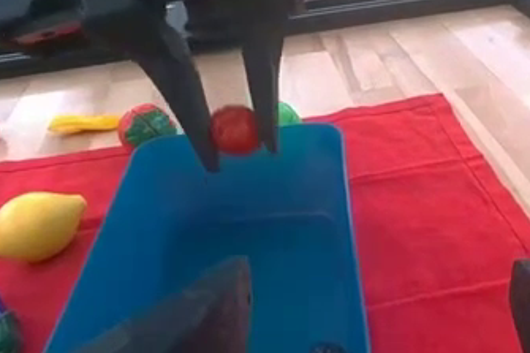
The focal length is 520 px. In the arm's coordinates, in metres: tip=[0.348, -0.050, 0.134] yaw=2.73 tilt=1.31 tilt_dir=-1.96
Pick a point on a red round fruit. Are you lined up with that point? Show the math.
Red round fruit: pixel (236, 127)
Spot straight below the gripper: below the picture
Error right in the picture: about -0.056 m
Error up in the picture: about 0.136 m
Picture right, in the arm's axes = (cos(yaw), sin(yaw)) = (cos(2.73), sin(2.73)) = (-0.916, 0.400)
Picture up, in the arm's axes = (-sin(yaw), cos(yaw)) = (-0.400, -0.916)
Move = error right * picture right + error up * picture up = -0.056 * (-0.916, 0.400) + 0.136 * (-0.400, -0.916) = (-0.003, -0.147) m
Goal = tip + move = (0.348, -0.050) + (-0.003, -0.147) = (0.345, -0.197) m
Length of the move = sqrt((-0.003)^2 + (-0.147)^2) = 0.147 m
Lined up (within 0.02 m)? 0.147 >= 0.02, so no
